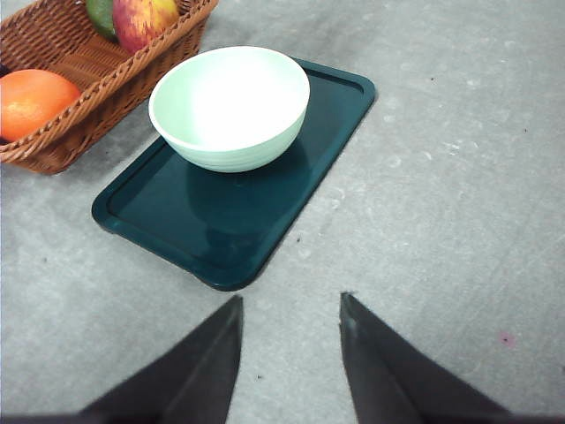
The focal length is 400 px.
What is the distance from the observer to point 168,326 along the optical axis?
11.23 inches

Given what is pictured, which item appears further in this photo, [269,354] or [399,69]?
[399,69]

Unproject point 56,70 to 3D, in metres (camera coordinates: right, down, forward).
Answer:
(-0.274, -0.165, 0.470)

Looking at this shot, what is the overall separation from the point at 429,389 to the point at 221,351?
47 mm

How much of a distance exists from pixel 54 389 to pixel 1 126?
8.85 inches

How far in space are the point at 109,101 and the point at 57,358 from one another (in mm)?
231

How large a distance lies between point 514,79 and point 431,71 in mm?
83

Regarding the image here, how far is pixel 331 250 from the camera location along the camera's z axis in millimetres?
313

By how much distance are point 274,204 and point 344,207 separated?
6.0 centimetres

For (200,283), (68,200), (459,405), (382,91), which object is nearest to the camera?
(459,405)

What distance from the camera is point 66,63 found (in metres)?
0.478

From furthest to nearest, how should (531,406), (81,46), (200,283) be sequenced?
(81,46) > (200,283) > (531,406)

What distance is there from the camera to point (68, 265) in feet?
1.053

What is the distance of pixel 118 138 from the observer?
406 mm

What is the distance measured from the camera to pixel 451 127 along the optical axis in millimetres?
382

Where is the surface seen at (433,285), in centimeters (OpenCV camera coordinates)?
(10.4, 5.4, 29.0)

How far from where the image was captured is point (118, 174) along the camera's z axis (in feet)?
1.236

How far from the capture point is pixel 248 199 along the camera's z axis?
0.343 meters

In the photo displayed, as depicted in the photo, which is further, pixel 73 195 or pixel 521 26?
pixel 521 26

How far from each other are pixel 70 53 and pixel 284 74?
297mm

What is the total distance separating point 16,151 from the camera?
31.7 centimetres

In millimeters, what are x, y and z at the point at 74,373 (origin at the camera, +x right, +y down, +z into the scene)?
(-145, 109, 270)
